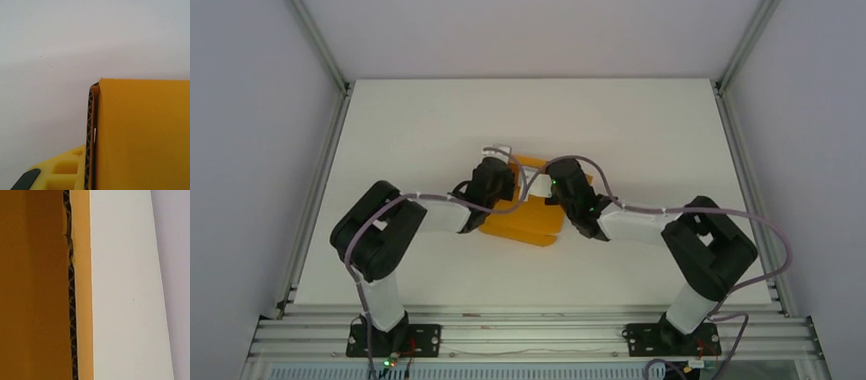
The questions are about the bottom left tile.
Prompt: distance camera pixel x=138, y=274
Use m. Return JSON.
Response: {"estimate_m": 0.417}

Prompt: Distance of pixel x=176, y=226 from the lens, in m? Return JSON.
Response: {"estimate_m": 0.487}

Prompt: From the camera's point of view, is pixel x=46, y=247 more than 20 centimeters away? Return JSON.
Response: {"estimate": false}

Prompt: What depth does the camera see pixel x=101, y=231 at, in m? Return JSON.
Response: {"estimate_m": 0.344}

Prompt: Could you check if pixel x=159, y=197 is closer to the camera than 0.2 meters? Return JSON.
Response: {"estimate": false}

